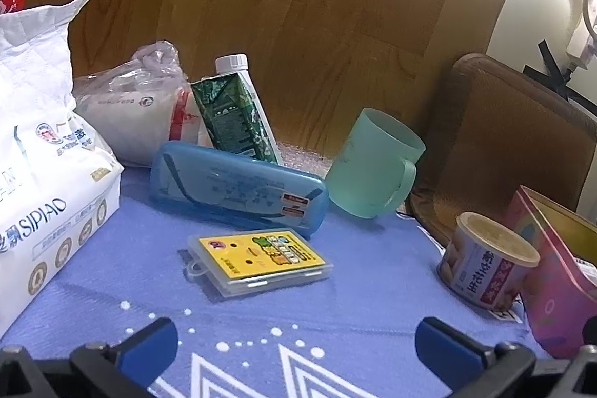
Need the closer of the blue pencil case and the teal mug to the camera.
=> The blue pencil case.
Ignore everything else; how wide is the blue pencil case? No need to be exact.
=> 6cm.
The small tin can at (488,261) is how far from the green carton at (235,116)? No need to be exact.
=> 24cm.
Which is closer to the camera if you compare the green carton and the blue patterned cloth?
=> The blue patterned cloth.
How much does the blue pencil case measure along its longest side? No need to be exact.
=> 15cm.
